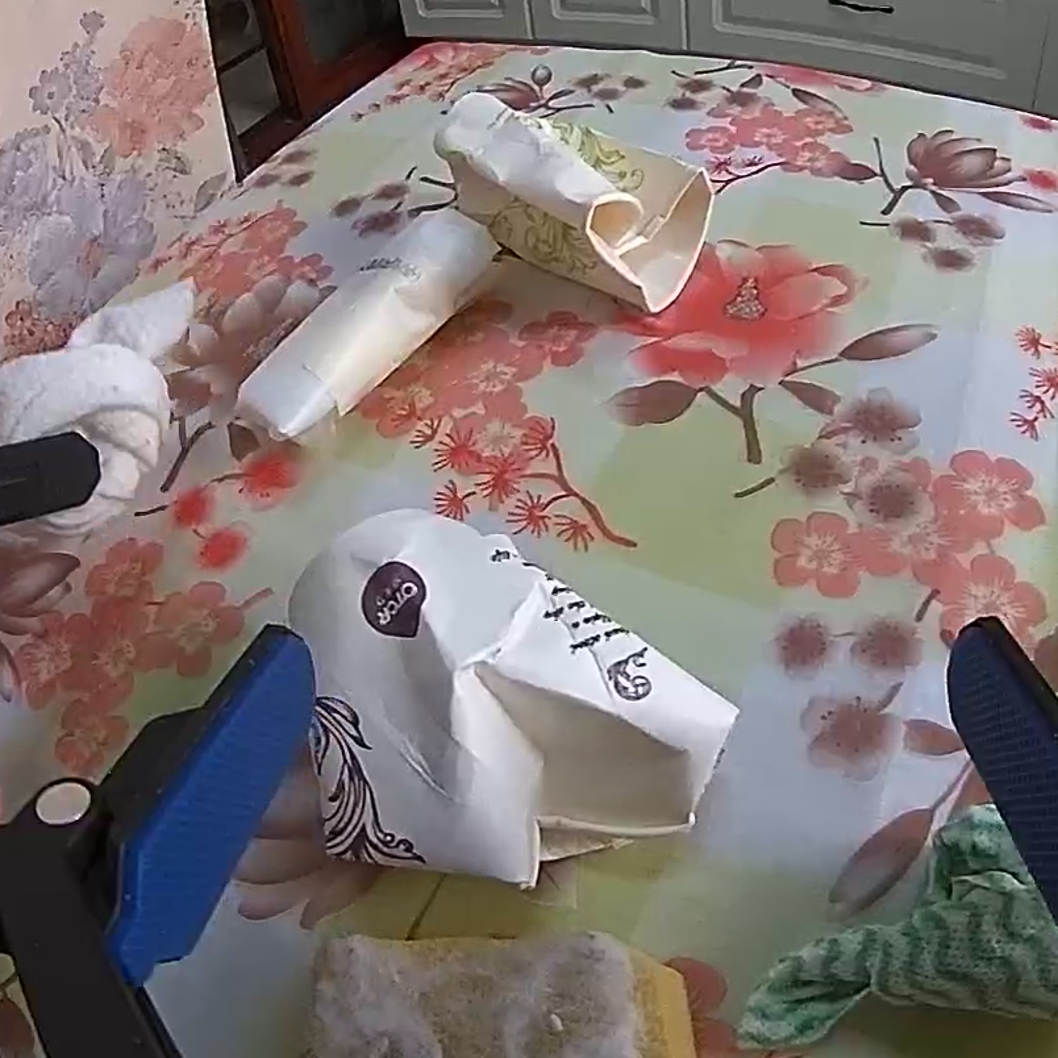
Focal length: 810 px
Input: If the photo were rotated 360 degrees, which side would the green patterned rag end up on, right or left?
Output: Right.
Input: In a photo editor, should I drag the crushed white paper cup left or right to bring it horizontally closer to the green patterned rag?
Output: Right.
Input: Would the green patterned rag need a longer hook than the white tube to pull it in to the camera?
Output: No.
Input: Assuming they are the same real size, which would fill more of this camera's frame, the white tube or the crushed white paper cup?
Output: The crushed white paper cup.
